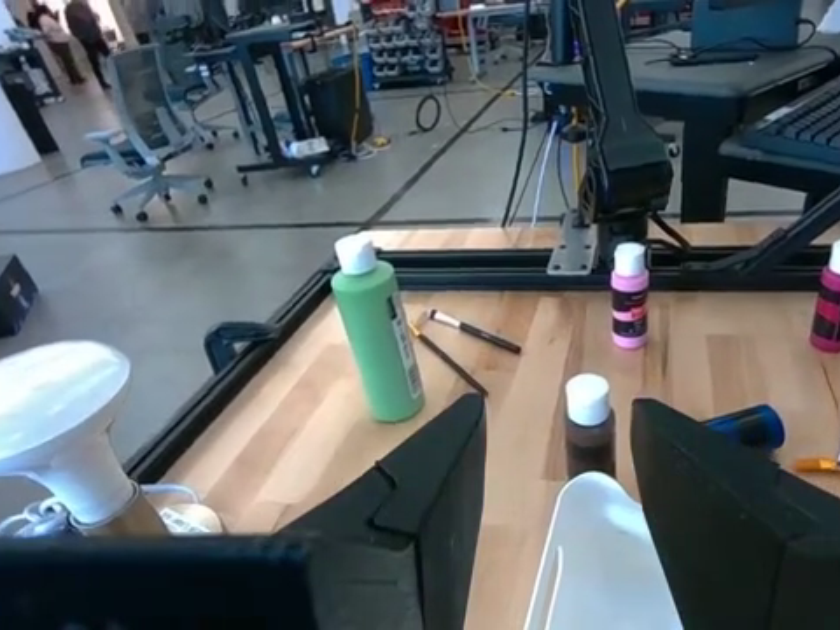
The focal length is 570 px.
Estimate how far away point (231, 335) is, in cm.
59.9
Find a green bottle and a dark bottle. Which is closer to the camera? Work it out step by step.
Green bottle: pixel (364, 282), depth ~ 42.9 cm
Dark bottle: pixel (590, 417), depth ~ 35.2 cm
Comparison: 35.2 < 42.9
Closer to the camera: dark bottle
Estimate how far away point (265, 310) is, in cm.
239.7
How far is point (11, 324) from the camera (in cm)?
244.6
